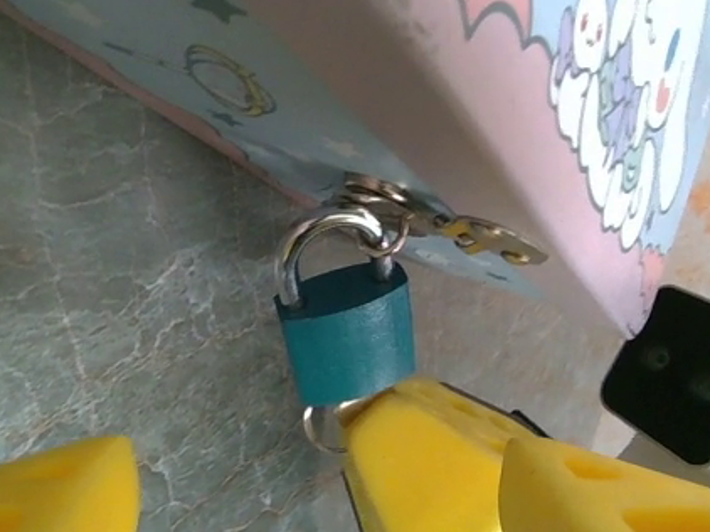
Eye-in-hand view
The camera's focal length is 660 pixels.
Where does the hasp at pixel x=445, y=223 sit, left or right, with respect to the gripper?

Right, I think.

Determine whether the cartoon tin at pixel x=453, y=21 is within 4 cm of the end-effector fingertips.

no

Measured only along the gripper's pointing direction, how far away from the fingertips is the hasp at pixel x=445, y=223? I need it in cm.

2.8 cm along the approach axis.

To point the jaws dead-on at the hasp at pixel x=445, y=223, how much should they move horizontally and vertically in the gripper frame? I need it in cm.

Move the gripper 2.0 cm to the right and 2.5 cm up.

